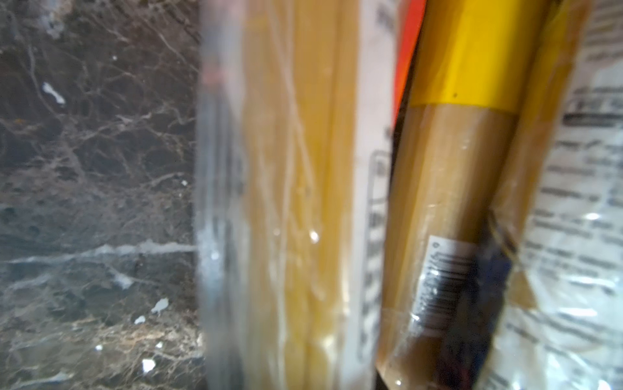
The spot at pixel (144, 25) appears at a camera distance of 0.087 m.
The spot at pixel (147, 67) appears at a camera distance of 0.089 m.
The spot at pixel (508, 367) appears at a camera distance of 0.066 m.
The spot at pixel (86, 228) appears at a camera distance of 0.096 m.
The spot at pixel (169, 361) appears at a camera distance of 0.109 m.
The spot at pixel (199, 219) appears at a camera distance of 0.100 m.
